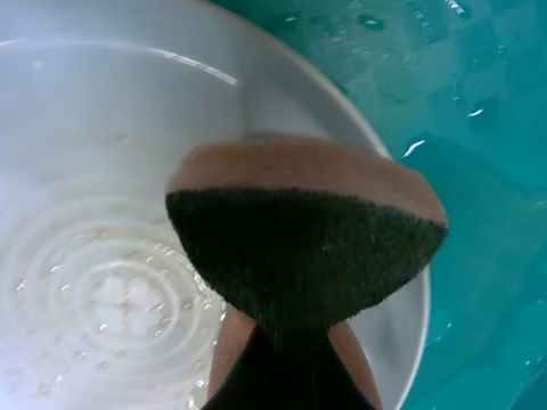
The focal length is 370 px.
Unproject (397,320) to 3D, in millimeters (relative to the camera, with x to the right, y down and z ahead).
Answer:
(43, 41, 128)

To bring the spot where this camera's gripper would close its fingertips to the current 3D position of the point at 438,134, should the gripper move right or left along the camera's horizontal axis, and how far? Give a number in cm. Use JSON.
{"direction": "right", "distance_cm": 4.7}

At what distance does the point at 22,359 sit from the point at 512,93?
0.18 metres

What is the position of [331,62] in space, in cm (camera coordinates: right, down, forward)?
(1.6, -4.0, 10.3)

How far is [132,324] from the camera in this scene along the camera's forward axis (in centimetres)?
12.5

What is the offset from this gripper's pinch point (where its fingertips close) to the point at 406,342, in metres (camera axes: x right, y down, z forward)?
(0.044, 0.015, 0.035)

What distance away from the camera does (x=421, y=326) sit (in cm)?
12.8

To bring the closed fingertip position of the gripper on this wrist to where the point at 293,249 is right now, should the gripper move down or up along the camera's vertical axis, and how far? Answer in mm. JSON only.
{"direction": "up", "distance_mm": 26}

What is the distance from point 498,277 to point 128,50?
140 mm

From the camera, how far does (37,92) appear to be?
10.1 cm

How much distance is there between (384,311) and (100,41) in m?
0.12

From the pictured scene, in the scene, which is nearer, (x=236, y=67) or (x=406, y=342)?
(x=236, y=67)

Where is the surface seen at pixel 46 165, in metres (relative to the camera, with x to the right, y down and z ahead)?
(-0.064, -0.011, 0.107)

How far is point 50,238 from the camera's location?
0.11 m

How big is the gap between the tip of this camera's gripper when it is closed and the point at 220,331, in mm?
40

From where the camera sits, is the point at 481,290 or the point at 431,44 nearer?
the point at 431,44

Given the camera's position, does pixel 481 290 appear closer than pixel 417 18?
No

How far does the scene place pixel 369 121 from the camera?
0.11 m

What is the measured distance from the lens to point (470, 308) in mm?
133

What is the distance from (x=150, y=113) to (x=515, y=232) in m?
0.12

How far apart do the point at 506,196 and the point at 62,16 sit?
5.51 inches

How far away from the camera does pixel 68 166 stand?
107 millimetres

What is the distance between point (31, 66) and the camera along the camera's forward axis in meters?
0.10

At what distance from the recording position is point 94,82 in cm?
10.0

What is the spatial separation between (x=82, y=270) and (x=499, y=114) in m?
0.14
